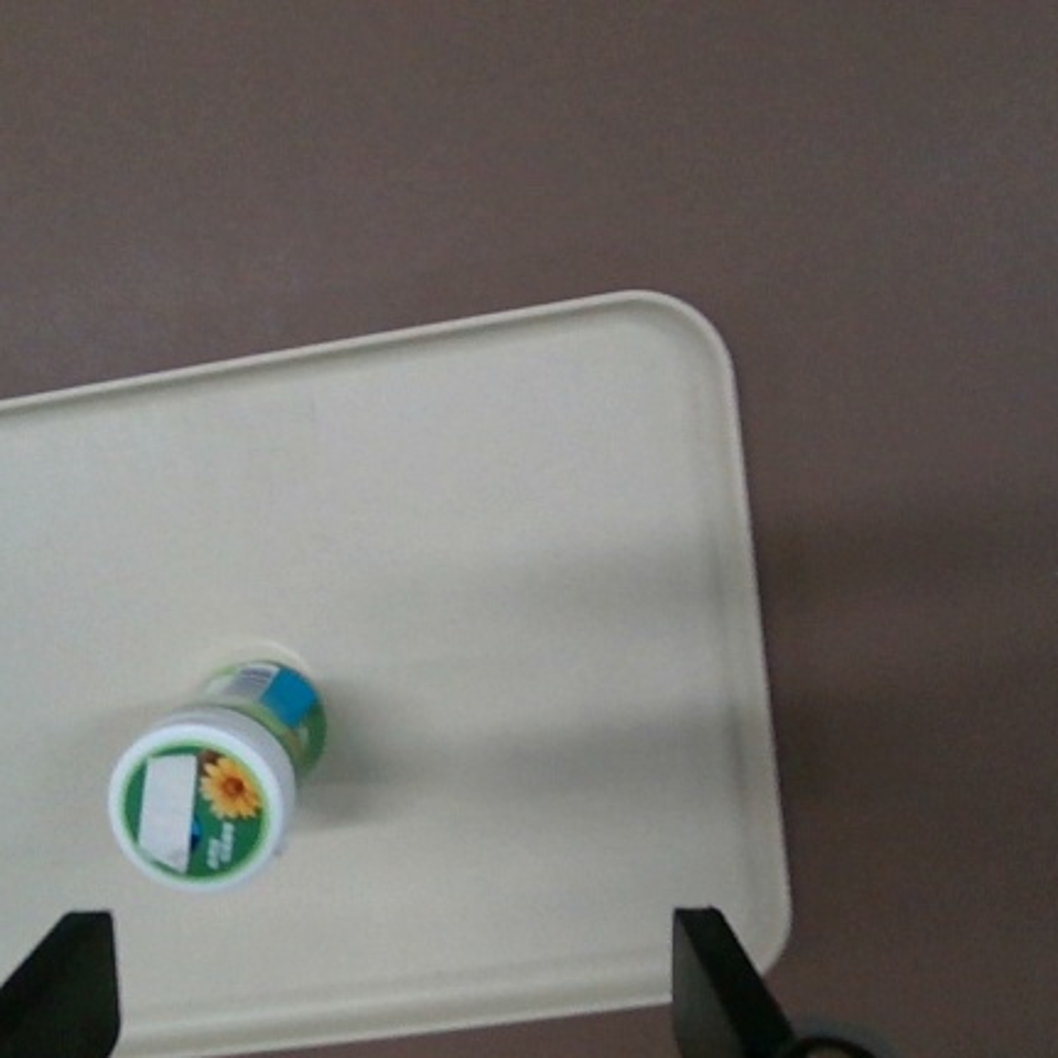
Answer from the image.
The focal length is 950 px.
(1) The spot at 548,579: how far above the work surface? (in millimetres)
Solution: ~0 mm
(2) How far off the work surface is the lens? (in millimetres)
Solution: ~345 mm
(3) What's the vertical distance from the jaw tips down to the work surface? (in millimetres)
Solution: ~202 mm
